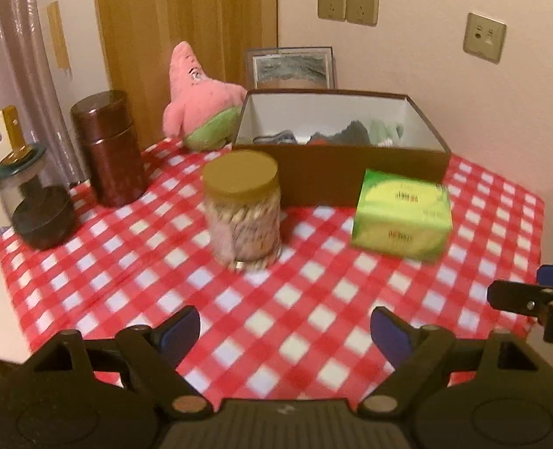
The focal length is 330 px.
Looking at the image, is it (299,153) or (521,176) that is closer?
(299,153)

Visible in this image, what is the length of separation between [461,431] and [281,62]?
2.655 feet

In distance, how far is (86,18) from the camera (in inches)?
20.20

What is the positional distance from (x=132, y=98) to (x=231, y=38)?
0.303 m

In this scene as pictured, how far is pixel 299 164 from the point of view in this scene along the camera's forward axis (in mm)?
479

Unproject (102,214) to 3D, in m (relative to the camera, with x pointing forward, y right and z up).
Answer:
(0.538, -0.320, 0.020)

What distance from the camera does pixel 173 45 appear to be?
628mm

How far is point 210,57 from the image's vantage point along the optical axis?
28.30 inches

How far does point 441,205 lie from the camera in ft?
1.331

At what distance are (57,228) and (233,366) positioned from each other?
373 millimetres

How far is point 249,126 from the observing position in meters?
0.651

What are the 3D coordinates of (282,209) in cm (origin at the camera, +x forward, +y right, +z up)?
(53.6, 0.9, 2.4)

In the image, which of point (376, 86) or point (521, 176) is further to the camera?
point (376, 86)

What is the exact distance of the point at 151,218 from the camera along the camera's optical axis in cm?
52.9

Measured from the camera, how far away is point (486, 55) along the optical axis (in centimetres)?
49.9

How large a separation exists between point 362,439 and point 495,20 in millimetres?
725

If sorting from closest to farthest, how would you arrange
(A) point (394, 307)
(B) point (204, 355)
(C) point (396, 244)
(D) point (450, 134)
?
1. (B) point (204, 355)
2. (A) point (394, 307)
3. (C) point (396, 244)
4. (D) point (450, 134)

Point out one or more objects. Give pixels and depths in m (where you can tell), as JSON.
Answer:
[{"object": "pink star-shaped plush toy", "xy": [203, 95], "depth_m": 0.610}, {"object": "green tissue box", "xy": [401, 220], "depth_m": 0.401}, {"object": "brown canister", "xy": [109, 148], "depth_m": 0.485}, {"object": "open brown box", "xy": [338, 174], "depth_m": 0.487}, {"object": "gold-lidded jar", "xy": [244, 209], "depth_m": 0.380}, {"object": "glass jar", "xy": [43, 222]}]
